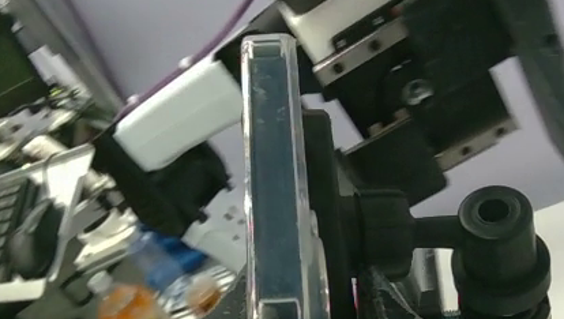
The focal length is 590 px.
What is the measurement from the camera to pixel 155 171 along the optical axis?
565 mm

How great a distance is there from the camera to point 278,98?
0.382 feet

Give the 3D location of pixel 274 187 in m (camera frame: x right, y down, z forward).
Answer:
(-0.001, 0.005, 0.108)

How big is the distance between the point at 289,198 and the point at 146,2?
0.750 meters

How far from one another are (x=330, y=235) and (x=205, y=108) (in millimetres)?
352

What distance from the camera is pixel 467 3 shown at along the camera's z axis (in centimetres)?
26.2

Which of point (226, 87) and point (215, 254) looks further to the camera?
point (215, 254)

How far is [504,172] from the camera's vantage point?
85.6cm

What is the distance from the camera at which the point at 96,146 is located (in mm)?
561

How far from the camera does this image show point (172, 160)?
55.9 cm

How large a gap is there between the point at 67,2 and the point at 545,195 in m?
0.733

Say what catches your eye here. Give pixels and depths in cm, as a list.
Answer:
- phone (285,246): 10.2 cm

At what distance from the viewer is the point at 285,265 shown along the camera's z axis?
0.101m

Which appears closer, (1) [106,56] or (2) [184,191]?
(2) [184,191]

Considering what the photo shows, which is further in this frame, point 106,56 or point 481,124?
point 106,56

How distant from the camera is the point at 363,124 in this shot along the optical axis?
0.994ft

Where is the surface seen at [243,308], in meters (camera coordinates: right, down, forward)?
(-0.007, 0.027, 0.107)

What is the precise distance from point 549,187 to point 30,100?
2.381 ft
